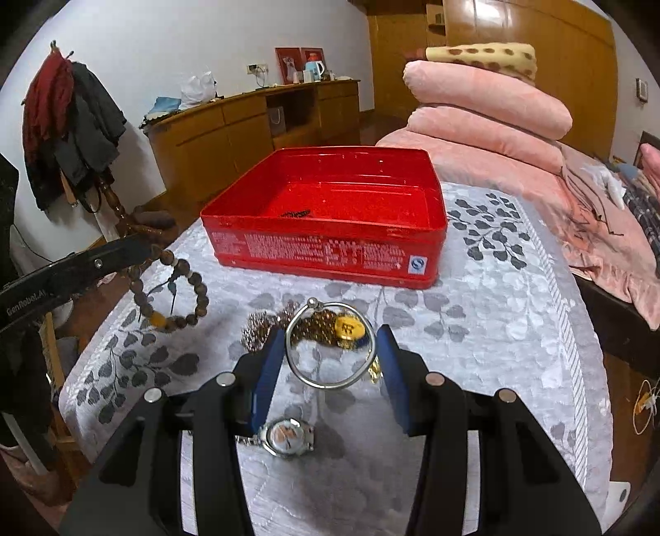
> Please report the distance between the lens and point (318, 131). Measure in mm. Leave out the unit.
2064
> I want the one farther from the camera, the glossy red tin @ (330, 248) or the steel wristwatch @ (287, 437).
glossy red tin
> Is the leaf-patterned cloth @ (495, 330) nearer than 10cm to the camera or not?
No.
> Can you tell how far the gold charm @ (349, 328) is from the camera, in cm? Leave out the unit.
19.9
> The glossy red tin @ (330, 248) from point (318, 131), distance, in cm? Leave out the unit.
222.7
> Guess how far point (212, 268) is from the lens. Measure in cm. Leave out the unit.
27.8
